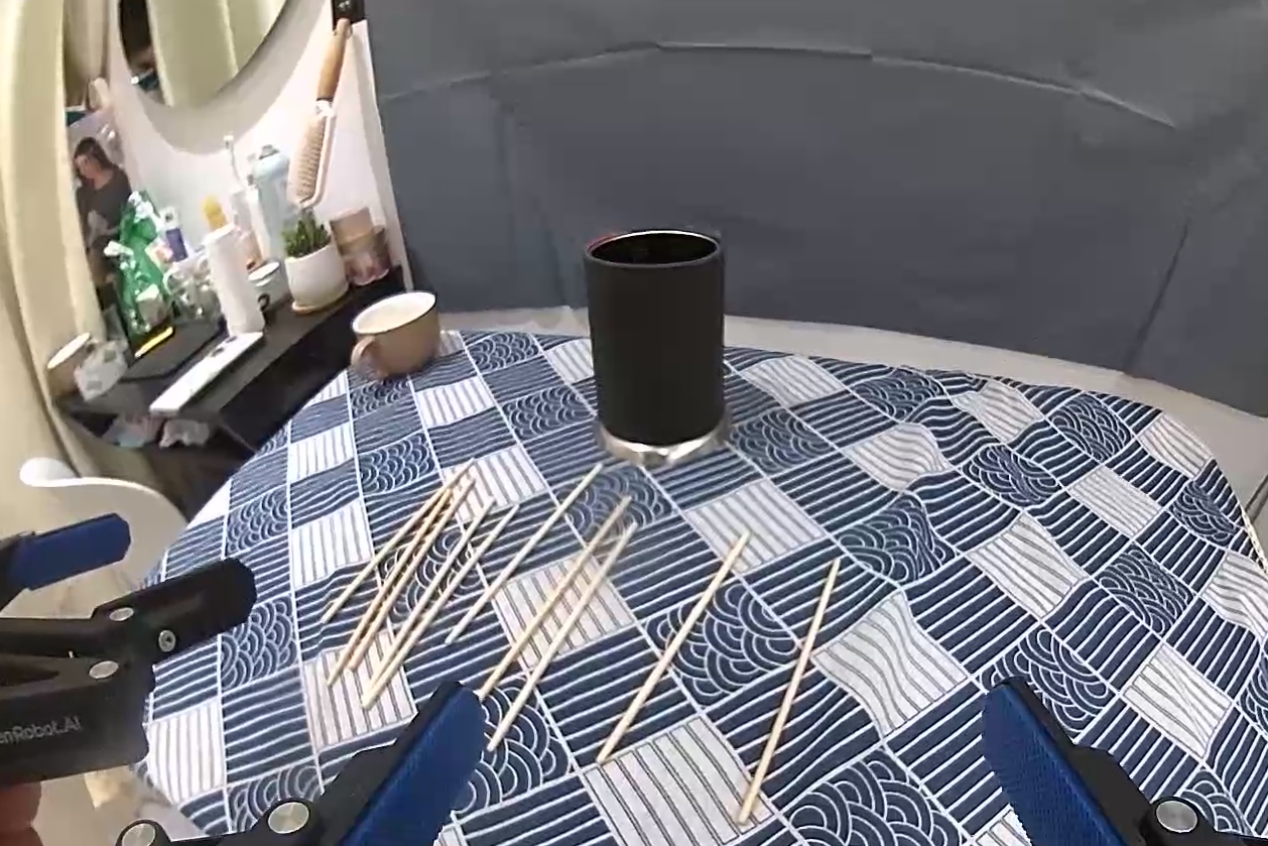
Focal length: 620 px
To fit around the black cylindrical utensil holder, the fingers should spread 9.8 cm.
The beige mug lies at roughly 57.5 cm from the camera.
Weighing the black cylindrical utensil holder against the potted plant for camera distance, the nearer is the black cylindrical utensil holder.
